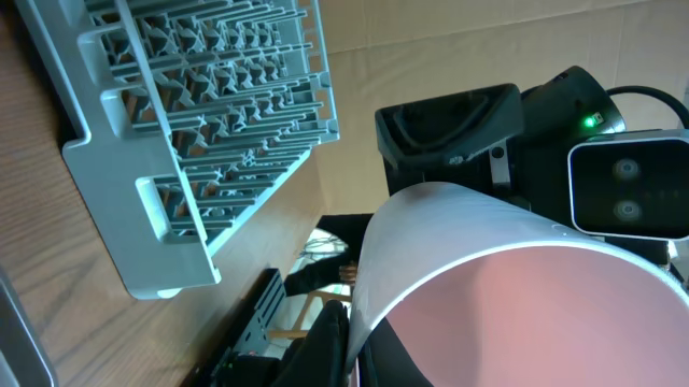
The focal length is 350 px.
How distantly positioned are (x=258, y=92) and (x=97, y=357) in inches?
14.11

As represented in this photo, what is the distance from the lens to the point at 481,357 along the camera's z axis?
0.404ft

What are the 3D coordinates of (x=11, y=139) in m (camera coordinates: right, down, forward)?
(-0.244, -0.040, 0.252)

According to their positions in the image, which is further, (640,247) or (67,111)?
(67,111)

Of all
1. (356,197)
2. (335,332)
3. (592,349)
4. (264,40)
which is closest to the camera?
(335,332)

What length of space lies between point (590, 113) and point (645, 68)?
2.298 feet

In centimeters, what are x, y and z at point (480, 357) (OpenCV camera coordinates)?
(4.7, 5.8, 12.3)

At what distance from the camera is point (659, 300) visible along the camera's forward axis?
0.077m

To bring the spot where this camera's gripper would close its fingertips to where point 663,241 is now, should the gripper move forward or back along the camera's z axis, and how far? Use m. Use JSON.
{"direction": "forward", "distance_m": 0.050}

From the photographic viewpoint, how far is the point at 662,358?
0.084 metres

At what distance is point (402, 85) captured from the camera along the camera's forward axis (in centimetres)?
76.6

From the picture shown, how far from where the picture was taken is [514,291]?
0.122 meters

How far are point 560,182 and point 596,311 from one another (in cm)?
8.9

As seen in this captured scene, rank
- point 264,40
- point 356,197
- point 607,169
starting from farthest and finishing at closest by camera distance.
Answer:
1. point 356,197
2. point 264,40
3. point 607,169

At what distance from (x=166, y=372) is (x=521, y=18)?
0.820 m

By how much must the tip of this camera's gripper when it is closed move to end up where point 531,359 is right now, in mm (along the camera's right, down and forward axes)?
(60, 20, 16)

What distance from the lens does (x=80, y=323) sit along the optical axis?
293 mm

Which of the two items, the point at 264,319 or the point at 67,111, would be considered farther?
the point at 264,319

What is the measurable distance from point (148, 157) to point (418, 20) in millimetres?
621

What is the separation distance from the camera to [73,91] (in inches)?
10.22

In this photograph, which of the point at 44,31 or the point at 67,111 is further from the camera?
the point at 67,111

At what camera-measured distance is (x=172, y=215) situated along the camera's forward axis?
1.006 ft

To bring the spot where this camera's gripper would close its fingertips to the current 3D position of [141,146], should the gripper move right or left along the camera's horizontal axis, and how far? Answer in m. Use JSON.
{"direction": "left", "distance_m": 0.159}

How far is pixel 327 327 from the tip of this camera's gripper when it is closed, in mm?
22

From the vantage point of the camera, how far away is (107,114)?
26.3cm

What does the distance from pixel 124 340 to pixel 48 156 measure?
18.2cm

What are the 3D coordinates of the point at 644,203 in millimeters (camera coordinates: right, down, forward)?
(124, 4, 145)
